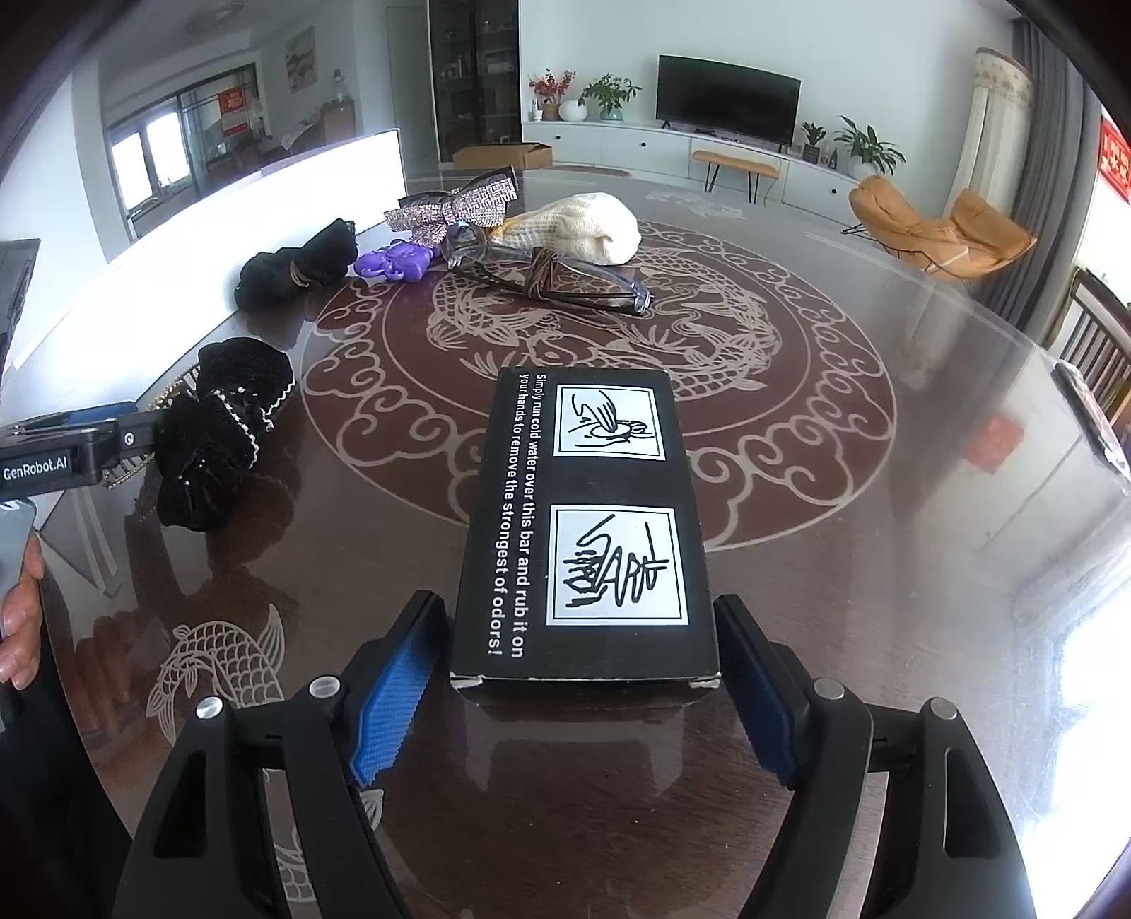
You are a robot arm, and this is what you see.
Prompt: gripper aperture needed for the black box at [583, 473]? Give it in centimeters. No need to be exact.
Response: 6 cm

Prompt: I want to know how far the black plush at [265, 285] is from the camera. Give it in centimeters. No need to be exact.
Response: 24 cm

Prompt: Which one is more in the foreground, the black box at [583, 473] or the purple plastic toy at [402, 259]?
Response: the black box

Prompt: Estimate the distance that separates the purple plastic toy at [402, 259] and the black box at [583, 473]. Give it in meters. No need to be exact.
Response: 0.24 m

